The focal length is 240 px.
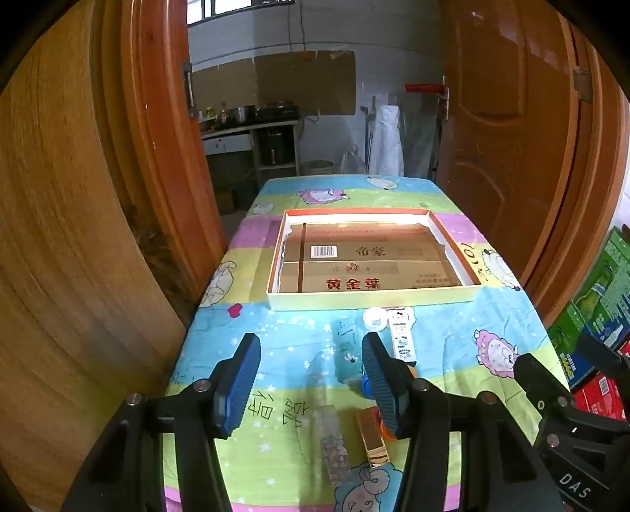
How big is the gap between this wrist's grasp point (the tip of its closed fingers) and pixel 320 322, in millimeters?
173

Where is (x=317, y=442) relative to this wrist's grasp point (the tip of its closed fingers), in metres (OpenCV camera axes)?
(0.006, 0.124, 0.059)

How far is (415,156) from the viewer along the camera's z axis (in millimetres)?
1526

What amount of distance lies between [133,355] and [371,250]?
37.2 centimetres

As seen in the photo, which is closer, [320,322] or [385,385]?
[385,385]

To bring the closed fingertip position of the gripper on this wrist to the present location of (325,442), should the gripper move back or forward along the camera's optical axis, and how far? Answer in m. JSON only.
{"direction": "forward", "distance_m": 0.048}

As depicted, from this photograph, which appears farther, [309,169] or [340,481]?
[309,169]

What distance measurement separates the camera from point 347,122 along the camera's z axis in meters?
1.899

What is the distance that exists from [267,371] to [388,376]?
7.94 inches

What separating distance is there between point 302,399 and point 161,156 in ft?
1.089

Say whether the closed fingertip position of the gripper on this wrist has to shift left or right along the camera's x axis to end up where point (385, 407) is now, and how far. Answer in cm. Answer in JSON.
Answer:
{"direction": "right", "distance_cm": 2.6}

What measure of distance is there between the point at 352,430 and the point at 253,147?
1874 millimetres

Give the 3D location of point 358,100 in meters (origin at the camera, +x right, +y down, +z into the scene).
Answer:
(0.420, -1.599, 1.765)

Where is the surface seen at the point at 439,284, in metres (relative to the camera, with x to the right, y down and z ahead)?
(0.194, 0.015, 0.333)

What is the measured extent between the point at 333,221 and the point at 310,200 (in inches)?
5.36

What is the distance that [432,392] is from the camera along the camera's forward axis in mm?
65

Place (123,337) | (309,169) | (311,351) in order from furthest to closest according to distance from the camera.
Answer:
(309,169) → (311,351) → (123,337)

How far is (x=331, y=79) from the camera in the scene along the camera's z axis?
5.352ft

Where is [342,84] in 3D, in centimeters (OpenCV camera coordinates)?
(27.1, -170.7, 166.7)

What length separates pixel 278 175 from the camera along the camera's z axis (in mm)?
1830

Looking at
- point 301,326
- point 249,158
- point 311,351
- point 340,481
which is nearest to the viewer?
point 340,481

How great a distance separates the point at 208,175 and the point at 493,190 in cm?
90.0

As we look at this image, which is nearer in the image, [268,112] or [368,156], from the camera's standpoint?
[268,112]

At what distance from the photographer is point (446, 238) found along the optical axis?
38.7 cm

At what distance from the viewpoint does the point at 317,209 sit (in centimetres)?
46.3

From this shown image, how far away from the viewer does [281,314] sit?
0.313 metres

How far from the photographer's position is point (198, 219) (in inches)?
13.47
